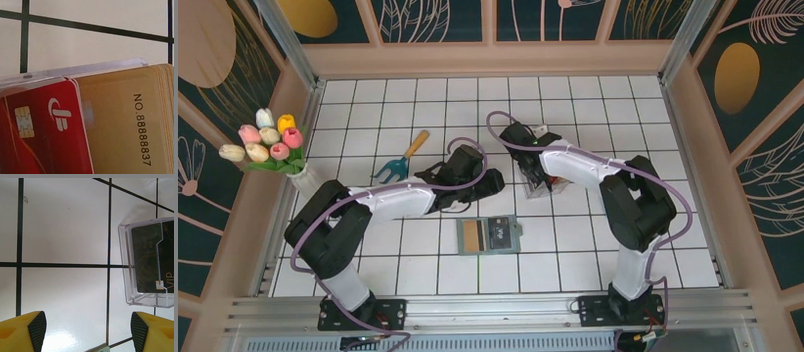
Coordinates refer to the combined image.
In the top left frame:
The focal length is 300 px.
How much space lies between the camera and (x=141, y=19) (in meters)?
0.191

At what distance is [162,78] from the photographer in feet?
0.317

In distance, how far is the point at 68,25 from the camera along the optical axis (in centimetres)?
16.7

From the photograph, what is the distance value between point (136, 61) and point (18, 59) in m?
0.075

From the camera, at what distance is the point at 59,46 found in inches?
6.43

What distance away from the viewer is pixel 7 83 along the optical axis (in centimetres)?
14.8

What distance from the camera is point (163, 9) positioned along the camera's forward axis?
200 millimetres

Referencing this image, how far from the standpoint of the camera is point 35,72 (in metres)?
0.156

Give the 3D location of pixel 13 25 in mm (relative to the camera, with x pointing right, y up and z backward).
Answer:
(-38, 31, -152)

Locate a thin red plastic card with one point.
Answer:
(37, 136)

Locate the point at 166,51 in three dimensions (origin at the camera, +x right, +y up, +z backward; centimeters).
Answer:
(5.3, 2.4, -19.9)

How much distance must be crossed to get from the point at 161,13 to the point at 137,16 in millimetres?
21

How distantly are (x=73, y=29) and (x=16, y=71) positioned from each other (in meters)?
0.041

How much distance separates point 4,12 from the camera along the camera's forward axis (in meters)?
0.151
